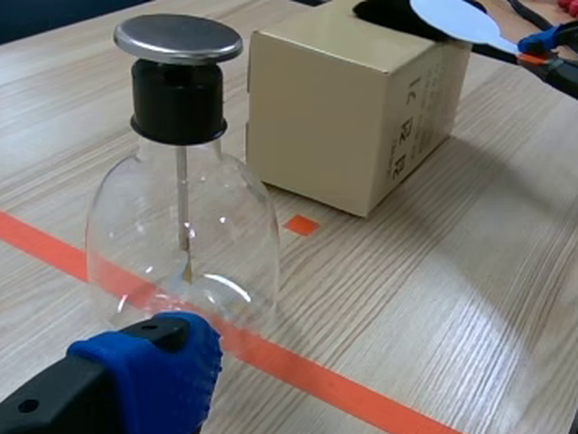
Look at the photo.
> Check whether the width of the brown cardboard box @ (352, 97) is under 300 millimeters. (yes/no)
yes
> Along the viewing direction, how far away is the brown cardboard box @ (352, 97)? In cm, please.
39.7 centimeters
